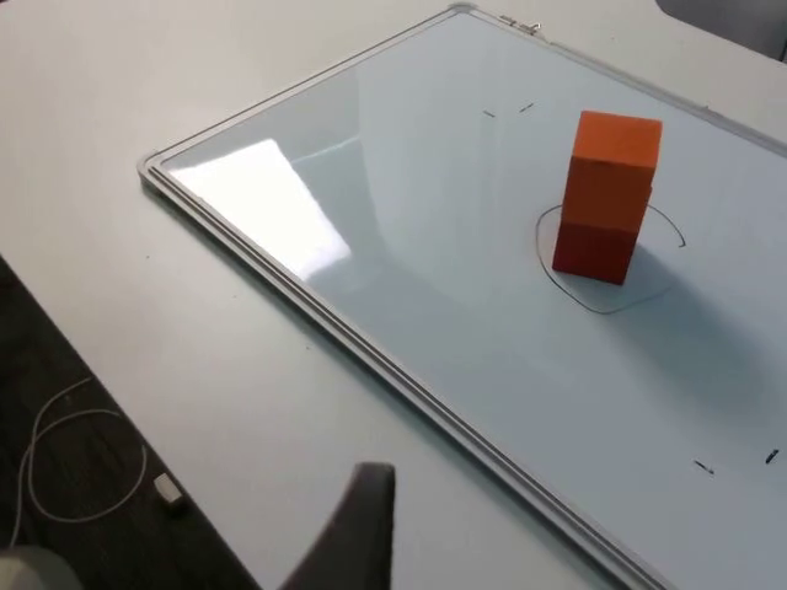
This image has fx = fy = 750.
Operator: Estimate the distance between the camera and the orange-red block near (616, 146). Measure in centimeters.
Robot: 44.9
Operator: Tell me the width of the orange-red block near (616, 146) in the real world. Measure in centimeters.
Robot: 4.9
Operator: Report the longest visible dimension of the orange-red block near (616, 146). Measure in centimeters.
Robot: 10.8
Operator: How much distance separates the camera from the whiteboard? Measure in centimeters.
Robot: 59.2
